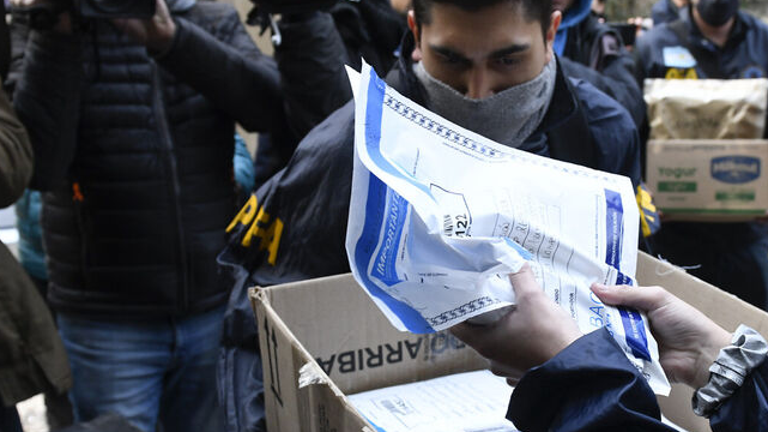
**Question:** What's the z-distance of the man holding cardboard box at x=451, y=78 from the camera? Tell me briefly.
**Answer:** 1.63 meters.

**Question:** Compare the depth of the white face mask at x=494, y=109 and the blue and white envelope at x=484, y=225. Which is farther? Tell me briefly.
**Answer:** I think the white face mask.

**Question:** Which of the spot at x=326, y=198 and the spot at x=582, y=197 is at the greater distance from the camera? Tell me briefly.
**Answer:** Farther: the spot at x=326, y=198

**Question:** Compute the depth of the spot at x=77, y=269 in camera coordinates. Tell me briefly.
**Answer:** The spot at x=77, y=269 sits about 2.14 meters away.

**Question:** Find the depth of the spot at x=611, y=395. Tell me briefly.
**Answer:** Maybe 0.99 meters.

